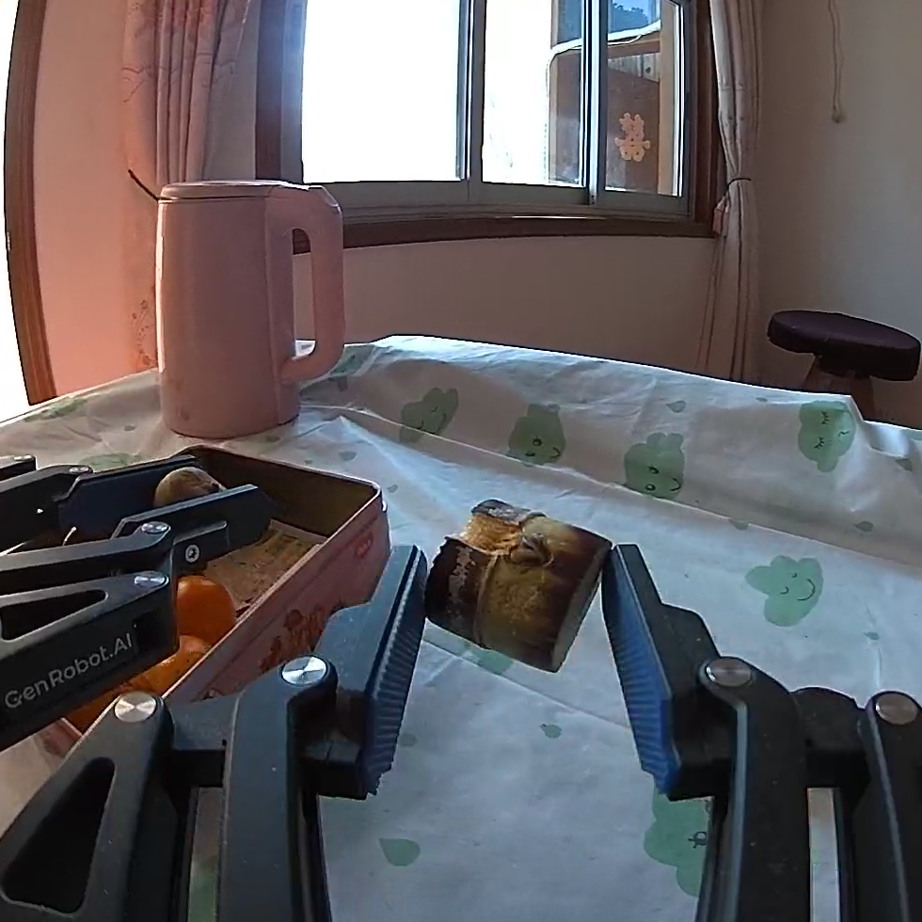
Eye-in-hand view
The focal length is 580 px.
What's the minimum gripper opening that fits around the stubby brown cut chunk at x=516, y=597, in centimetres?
approximately 3.2 cm
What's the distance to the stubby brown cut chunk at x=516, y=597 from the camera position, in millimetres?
approximately 107 mm
